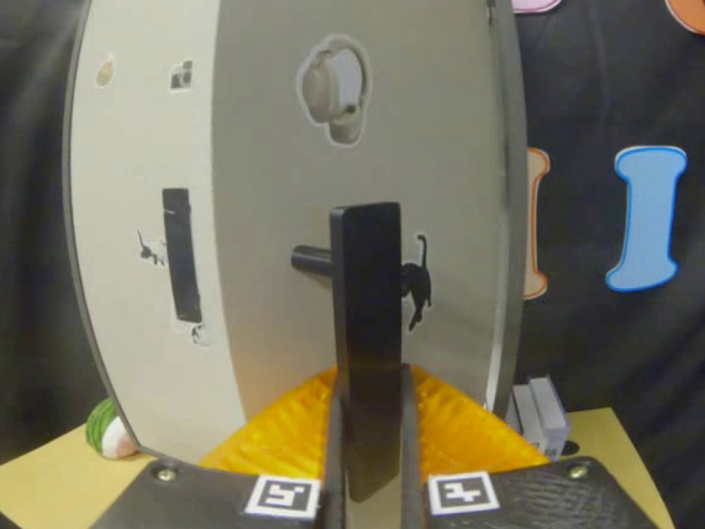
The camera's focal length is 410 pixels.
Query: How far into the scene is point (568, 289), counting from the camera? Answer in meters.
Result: About 0.682 meters.
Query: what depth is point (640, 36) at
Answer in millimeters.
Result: Roughly 486 millimeters from the viewpoint.
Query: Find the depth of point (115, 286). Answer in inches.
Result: Somewhere near 16.9 inches.
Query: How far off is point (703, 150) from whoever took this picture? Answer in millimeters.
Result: Roughly 510 millimeters from the viewpoint.
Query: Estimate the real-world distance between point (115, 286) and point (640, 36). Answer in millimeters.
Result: My estimate is 986 millimeters.
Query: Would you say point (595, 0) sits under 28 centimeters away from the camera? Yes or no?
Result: no
